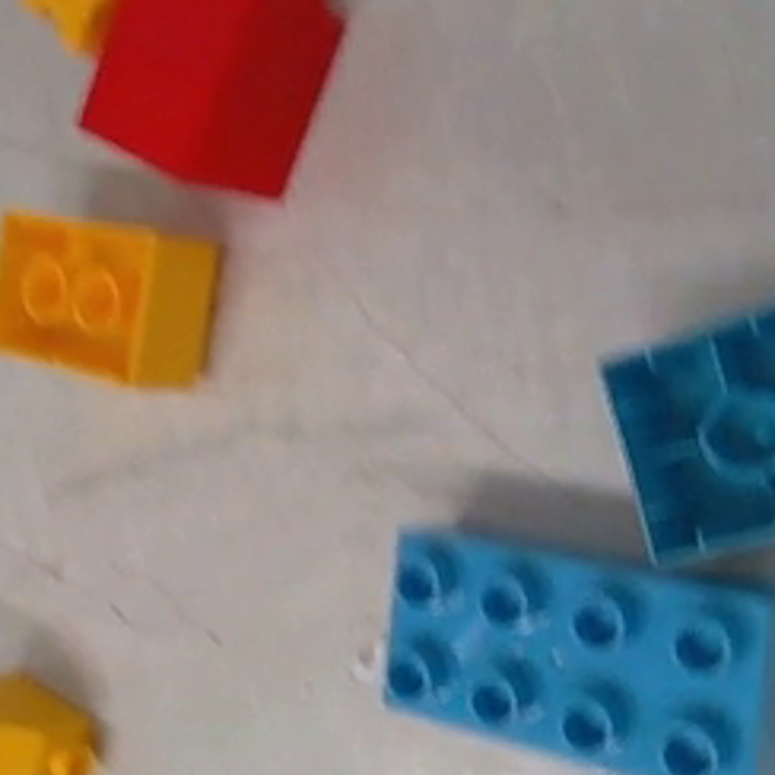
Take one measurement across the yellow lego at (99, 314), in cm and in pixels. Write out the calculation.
Real size ~ 3.1 cm
Edges: (91, 373), (112, 225)
Size in pixels = sqrt((112 - 91)**2 + (373 - 225)**2) = 149 px
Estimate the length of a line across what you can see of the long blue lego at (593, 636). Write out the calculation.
Real size ~ 3.0 cm
Edges: (575, 759), (605, 565)
Size in pixels = sqrt((605 - 575)**2 + (759 - 565)**2) = 196 px
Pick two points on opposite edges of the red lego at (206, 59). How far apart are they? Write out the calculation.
Real size ~ 4.3 cm
Edges: (108, 22), (316, 100)
Size in pixels = sqrt((316 - 108)**2 + (100 - 22)**2) = 222 px
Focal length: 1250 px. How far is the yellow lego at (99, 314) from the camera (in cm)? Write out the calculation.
Distance from the camera = focal length * real size / size in pixels = 1250 * 3.1 / 149 = 26.0 cm
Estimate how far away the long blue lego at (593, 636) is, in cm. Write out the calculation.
Distance from the camera = focal length * real size / size in pixels = 1250 * 3.0 / 196 = 19.1 cm
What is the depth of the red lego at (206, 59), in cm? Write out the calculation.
Distance from the camera = focal length * real size / size in pixels = 1250 * 4.3 / 222 = 24.2 cm
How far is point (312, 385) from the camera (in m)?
0.251
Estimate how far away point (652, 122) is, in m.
0.209
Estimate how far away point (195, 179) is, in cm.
23.4
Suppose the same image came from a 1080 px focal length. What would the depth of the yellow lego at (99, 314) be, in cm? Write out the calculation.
Distance from the camera = focal length * real size / size in pixels = 1080 * 3.1 / 149 = 22.5 cm
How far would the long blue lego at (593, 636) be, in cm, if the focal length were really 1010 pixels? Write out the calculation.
Distance from the camera = focal length * real size / size in pixels = 1010 * 3.0 / 196 = 15.5 cm
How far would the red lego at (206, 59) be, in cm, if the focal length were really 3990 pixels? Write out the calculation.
Distance from the camera = focal length * real size / size in pixels = 3990 * 4.3 / 222 = 77.3 cm
